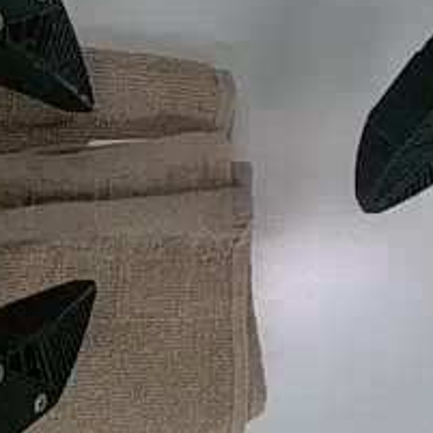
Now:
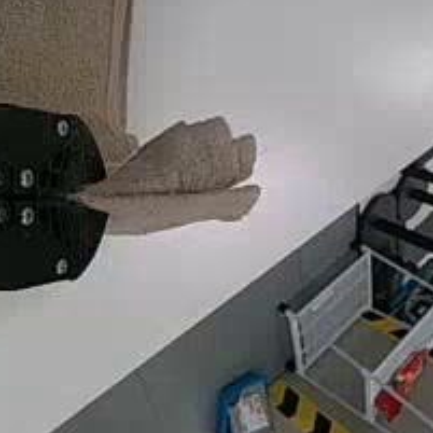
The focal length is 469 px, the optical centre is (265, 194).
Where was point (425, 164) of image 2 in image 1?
out of view
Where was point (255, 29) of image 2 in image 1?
[344, 262]
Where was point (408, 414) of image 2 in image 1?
out of view
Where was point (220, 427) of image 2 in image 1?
out of view
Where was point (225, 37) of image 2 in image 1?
[303, 275]
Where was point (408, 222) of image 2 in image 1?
out of view
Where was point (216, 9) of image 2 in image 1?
[297, 245]
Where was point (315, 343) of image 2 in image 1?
out of view
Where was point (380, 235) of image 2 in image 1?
out of view
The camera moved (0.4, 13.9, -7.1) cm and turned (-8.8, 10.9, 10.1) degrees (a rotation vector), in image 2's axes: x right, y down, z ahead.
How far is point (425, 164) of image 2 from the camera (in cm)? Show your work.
In image 1: out of view, so can't triangulate
Estimated depth ~ 256.1 cm
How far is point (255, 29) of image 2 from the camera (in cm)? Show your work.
In image 1: (344, 262)
Lens distortion: small
Without the rotation = (344, 262) rotated by (8.8, -10.9, -10.1) degrees = (258, 182)
Parallax in y = 182 - 29 = 153 px
Pixels from centre = 182 - 194 = -12 px
Depth = (focal length * move down - pixels from centre * move ahead) / parallax = (469 * 13.9 - (-12) * (-7.1)) / 153 = (6519.1 - 85.2) / 153 = 6433.9 / 153 = 42.1 cm
